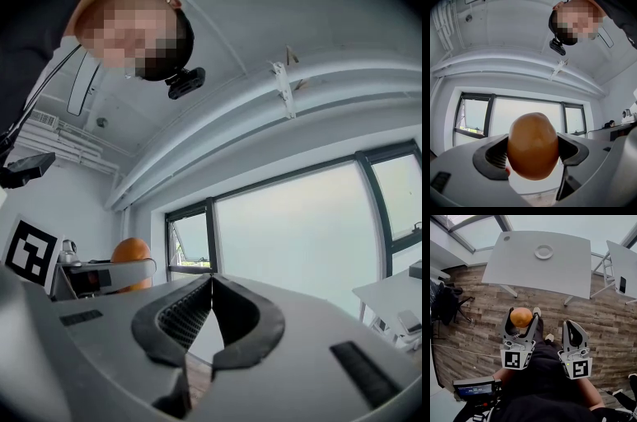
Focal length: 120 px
Would the point at (121, 188) be more than 3 m from the camera in this shot? True or false? False
Which is the more distant of the point at (317, 273) and the food at (131, 255)? The point at (317, 273)
Is it the point at (190, 220) or the point at (184, 179) that's farther from the camera? The point at (190, 220)
Which is nearer to us in this shot, the point at (148, 228) or the point at (267, 200)? The point at (267, 200)
Estimate depth: the point at (99, 164). (in m) No need to be exact. 1.8 m
Please compute the straight-line distance between the point at (148, 228) and the food at (131, 255). (in m) No need to be exact. 1.8 m
